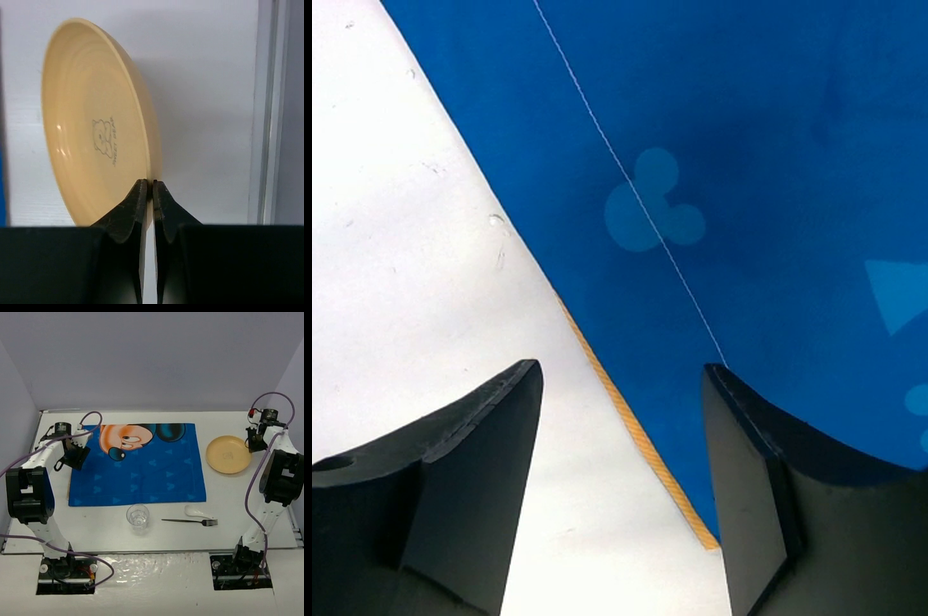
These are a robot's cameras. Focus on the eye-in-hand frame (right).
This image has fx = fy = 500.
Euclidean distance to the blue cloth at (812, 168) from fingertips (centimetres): 9
